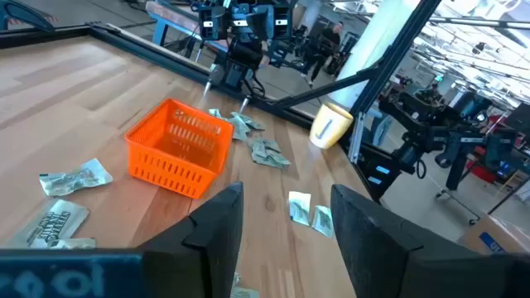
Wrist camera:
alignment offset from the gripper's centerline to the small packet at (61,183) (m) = left: 0.22, down: 0.07
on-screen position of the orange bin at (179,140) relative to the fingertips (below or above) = above
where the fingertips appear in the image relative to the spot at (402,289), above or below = above
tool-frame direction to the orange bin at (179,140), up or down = down
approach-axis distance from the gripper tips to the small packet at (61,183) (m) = 0.15
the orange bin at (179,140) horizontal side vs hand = left
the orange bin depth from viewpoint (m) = 0.43
